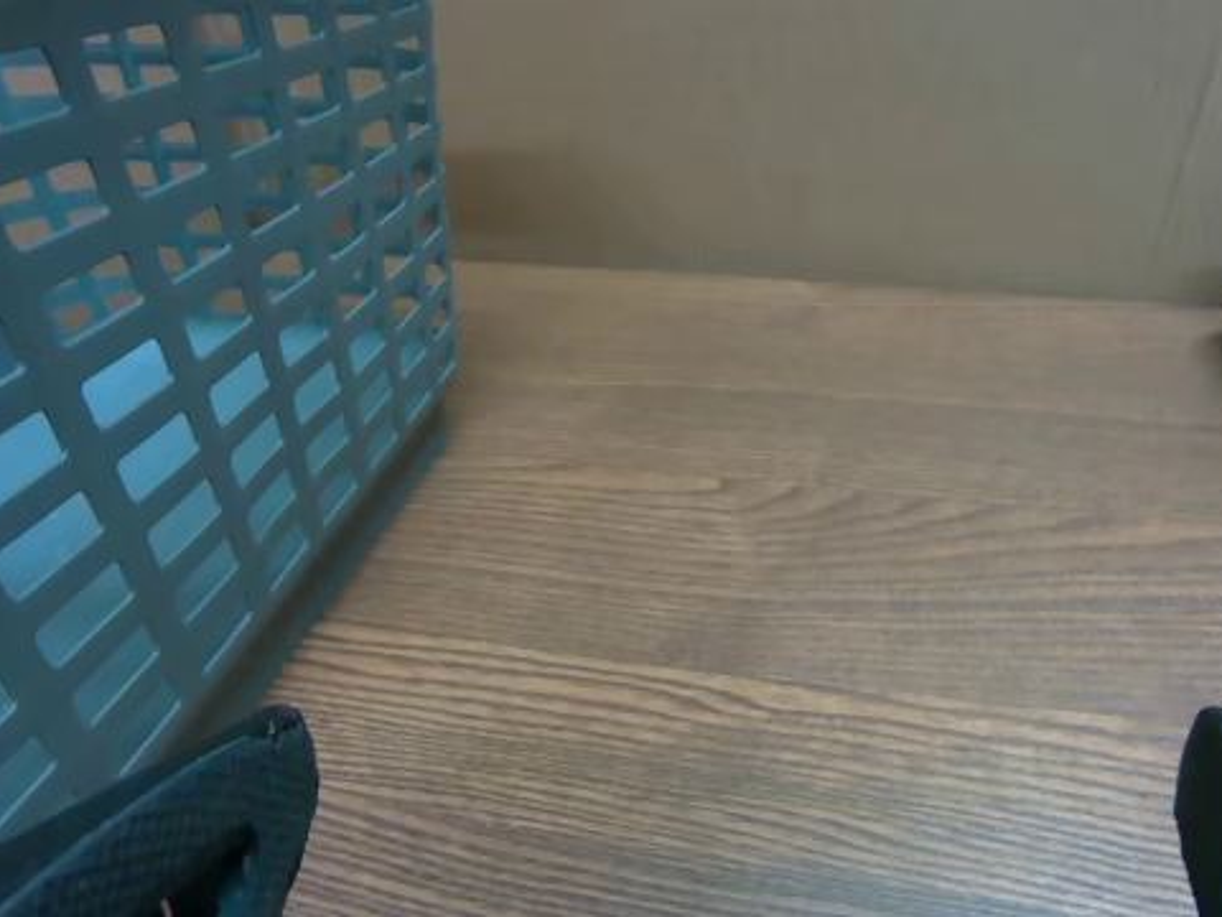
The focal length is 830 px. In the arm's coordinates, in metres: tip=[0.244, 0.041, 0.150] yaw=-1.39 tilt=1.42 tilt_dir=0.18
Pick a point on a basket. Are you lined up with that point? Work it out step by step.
Basket: at (148, 360)
Where the gripper would land if lowered vertically: below the image
Gap right in the image ≈ -0.155 m
Gap up in the image ≈ 0.136 m
Image right, in the arm's axes = (cos(yaw), sin(yaw)) = (cos(-1.39), sin(-1.39)) = (0.180, -0.984)
Image up, in the arm's axes = (-sin(yaw), cos(yaw)) = (0.984, 0.180)
Move = gap right × image right + gap up × image up = -0.155 × (0.180, -0.984) + 0.136 × (0.984, 0.180) = (0.106, 0.177) m
Target = tip + move = (0.244, 0.041) + (0.106, 0.177) = (0.350, 0.218) m
Distance to move = √(0.106² + 0.177²) = 0.206 m
Lined up (within 0.02 m)? 0.206 ≥ 0.02, so no
